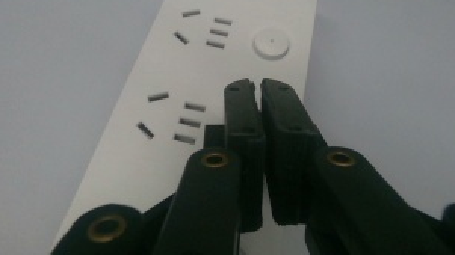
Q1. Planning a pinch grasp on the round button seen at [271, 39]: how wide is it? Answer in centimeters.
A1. approximately 1.4 cm

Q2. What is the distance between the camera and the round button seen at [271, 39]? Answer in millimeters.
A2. approximately 135 mm

